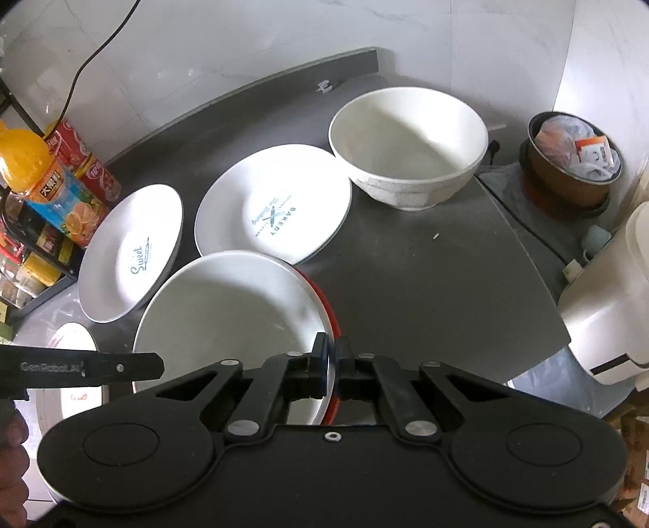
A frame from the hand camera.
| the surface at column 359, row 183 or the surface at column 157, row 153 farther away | the surface at column 157, row 153 |
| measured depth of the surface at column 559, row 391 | 388 mm |
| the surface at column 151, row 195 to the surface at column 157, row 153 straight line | 146 mm |
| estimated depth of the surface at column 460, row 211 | 288 mm |
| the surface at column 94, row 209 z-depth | 349 mm |
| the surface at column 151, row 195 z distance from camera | 359 mm |
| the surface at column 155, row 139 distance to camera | 425 mm |
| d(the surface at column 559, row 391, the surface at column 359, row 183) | 488 mm |
